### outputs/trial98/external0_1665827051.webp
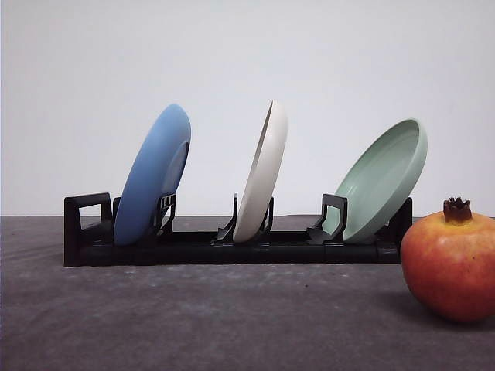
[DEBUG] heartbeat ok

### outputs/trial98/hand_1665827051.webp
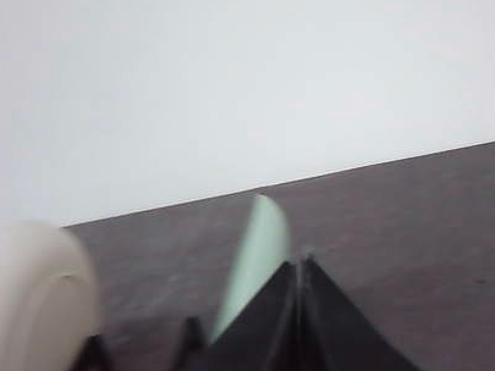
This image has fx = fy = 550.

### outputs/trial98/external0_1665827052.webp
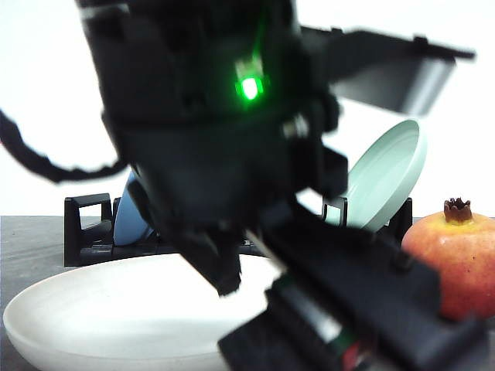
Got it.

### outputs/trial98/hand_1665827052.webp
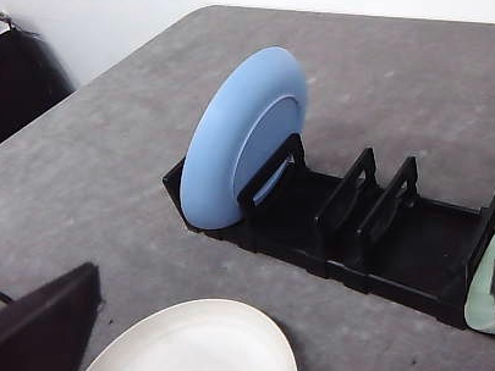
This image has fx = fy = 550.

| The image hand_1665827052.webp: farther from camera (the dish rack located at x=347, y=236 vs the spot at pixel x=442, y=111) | the spot at pixel x=442, y=111 |
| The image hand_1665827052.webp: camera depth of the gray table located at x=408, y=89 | 0.710 m |
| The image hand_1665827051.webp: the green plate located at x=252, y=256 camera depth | 0.331 m |
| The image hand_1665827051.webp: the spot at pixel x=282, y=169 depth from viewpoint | 0.807 m |
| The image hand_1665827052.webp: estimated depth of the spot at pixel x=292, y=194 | 0.623 m |
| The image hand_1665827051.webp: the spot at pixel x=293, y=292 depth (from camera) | 0.104 m |
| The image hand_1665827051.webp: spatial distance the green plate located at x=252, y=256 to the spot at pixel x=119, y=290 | 0.400 m |
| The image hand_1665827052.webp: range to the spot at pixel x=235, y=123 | 0.482 m |
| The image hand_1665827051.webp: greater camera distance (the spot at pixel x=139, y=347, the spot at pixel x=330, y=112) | the spot at pixel x=330, y=112 |
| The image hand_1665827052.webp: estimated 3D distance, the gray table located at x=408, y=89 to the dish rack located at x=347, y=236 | 0.268 m |
